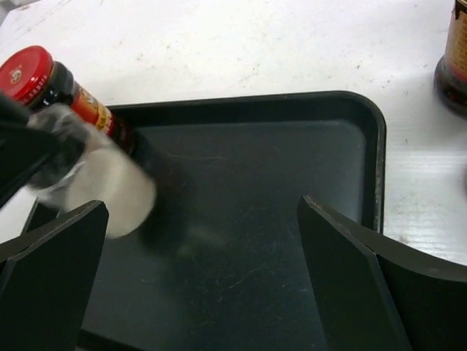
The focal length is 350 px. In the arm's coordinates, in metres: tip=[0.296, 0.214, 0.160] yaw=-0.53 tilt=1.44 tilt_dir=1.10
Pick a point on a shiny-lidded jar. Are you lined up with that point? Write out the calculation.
Shiny-lidded jar: pixel (464, 70)
Going straight down, the gripper lands at: (286, 276)
Gap right in the picture ≈ 0.143 m
Gap up in the picture ≈ 0.101 m
Picture right, in the arm's axes = (cos(yaw), sin(yaw)) = (cos(-0.53), sin(-0.53)) = (0.863, -0.506)
Picture up, in the arm's axes = (-sin(yaw), cos(yaw)) = (0.506, 0.863)
Move = gap right × picture right + gap up × picture up = 0.143 × (0.863, -0.506) + 0.101 × (0.506, 0.863) = (0.175, 0.015) m
Target = tip + move = (0.296, 0.214) + (0.175, 0.015) = (0.471, 0.229) m
Length of the move = √(0.175² + 0.015²) = 0.176 m
Lined up (within 0.02 m)? 0.176 ≥ 0.02, so no
